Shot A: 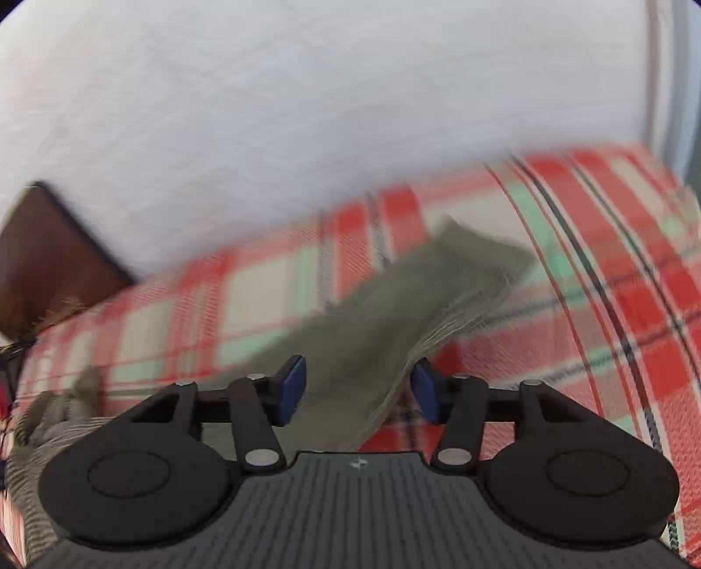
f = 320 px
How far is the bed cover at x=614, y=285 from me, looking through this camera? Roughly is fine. approximately 18 centimetres
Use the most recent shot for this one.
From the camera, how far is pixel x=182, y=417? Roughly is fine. approximately 7 centimetres
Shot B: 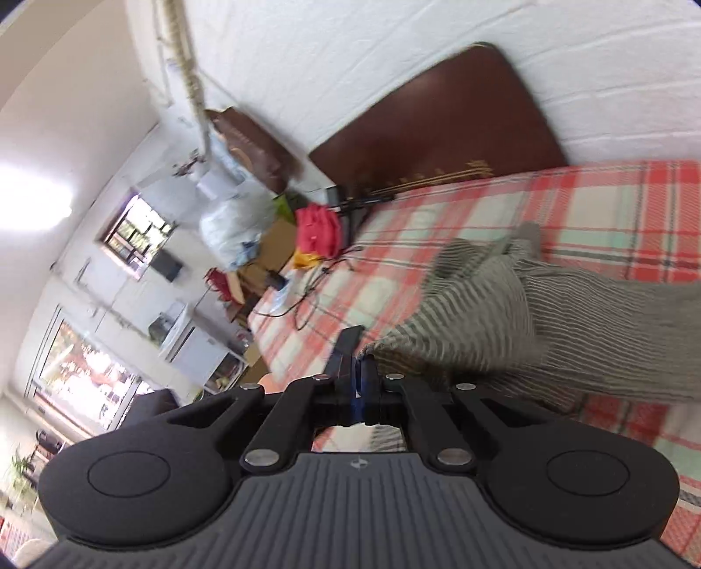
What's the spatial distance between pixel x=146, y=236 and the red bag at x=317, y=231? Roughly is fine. approximately 207 centimetres
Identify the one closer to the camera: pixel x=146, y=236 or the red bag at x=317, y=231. the red bag at x=317, y=231
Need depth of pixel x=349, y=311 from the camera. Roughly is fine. approximately 71 centimetres
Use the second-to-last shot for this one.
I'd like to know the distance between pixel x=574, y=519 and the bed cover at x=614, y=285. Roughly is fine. approximately 22 centimetres
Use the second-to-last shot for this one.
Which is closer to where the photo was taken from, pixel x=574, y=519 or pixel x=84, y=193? pixel x=574, y=519
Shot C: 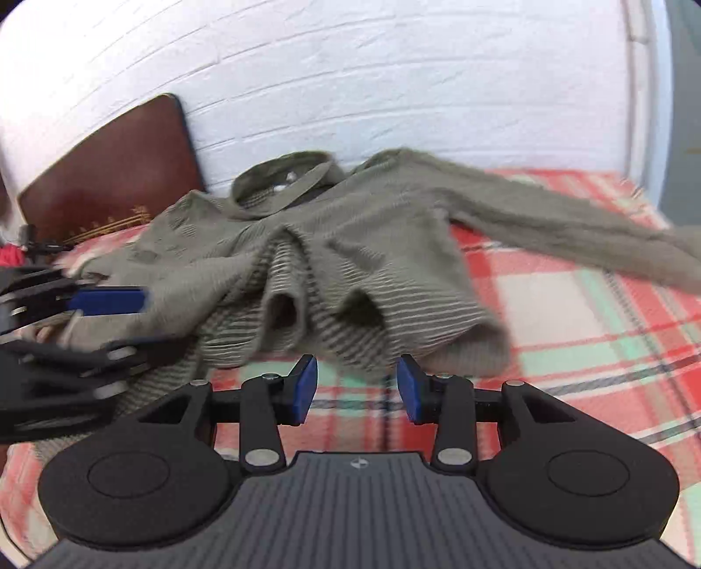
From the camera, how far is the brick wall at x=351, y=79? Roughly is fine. approximately 42 centimetres
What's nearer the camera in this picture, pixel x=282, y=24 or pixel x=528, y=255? pixel x=528, y=255
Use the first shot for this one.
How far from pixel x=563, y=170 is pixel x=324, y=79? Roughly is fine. approximately 25 centimetres
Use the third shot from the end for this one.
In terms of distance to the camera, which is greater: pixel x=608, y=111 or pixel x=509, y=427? pixel x=608, y=111
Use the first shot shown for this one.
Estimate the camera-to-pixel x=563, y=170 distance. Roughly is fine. approximately 26 centimetres
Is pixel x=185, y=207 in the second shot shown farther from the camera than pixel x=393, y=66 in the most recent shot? yes
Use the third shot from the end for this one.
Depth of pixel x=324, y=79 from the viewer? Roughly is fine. approximately 27 centimetres
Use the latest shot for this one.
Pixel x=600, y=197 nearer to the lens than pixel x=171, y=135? yes
